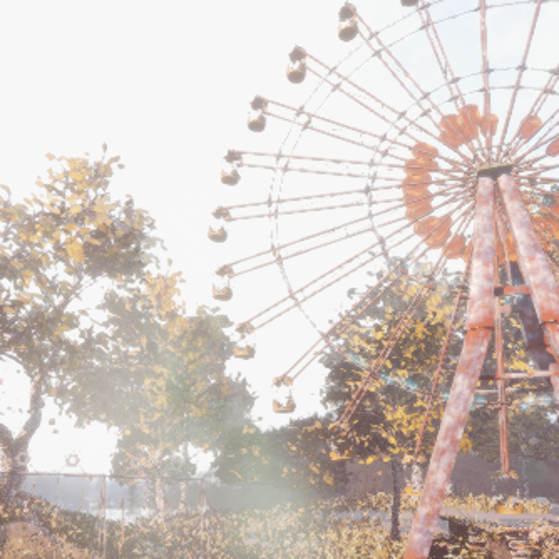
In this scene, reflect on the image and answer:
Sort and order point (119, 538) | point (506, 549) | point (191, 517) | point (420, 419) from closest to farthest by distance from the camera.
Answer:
point (506, 549), point (119, 538), point (420, 419), point (191, 517)

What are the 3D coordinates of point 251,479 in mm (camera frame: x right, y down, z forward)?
(-3514, 24759, 62668)

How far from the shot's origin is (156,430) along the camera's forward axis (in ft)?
206

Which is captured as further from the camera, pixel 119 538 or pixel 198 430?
pixel 198 430

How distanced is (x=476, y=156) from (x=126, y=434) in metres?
48.6

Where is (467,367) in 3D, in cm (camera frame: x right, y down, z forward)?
(1147, 574, 3405)

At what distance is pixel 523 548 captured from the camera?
30.2 m

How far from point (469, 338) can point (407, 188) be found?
1354cm

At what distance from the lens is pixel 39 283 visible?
33.4 meters

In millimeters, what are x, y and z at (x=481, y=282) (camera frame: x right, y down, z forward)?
(12827, 543, 36574)

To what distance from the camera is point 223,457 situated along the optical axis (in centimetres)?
6563

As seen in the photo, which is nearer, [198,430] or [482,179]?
[482,179]

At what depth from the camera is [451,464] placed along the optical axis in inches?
1250

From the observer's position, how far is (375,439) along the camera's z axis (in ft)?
139

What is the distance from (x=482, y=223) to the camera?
1523 inches

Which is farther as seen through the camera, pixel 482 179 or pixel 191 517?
pixel 191 517

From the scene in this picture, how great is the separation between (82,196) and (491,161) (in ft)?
109

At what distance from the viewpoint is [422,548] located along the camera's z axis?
97.8ft

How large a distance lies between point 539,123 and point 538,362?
18075 mm

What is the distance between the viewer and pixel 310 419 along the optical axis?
5641 centimetres

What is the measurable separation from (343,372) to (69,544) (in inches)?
1128

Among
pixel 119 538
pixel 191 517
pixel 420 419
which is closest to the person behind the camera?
pixel 119 538

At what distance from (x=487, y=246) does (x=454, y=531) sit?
1848 centimetres
